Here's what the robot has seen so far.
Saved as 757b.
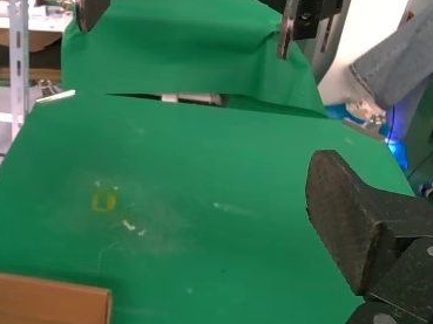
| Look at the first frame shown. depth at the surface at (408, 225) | 5.1 inches |
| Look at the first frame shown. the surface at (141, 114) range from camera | 35.4 inches |
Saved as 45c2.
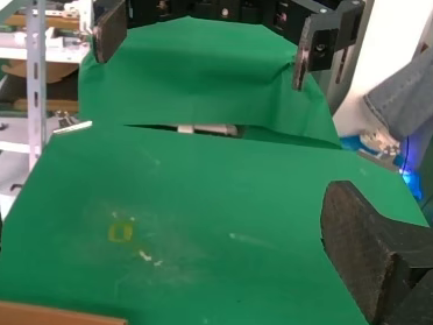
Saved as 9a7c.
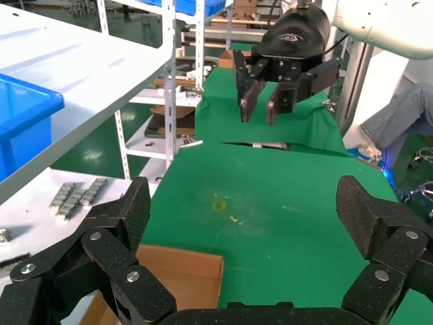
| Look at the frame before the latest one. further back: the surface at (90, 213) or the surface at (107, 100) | the surface at (107, 100) |
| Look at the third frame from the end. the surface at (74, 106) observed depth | 34.8 inches |
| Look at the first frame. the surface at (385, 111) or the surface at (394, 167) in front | the surface at (394, 167) |
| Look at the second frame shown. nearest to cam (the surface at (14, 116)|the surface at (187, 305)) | the surface at (187, 305) |
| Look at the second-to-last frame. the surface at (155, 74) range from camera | 56.5 inches |
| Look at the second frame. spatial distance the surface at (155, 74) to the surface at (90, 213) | 30.9 inches |
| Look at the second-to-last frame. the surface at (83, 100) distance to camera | 56.7 inches |
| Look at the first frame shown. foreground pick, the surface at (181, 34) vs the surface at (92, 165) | the surface at (92, 165) |
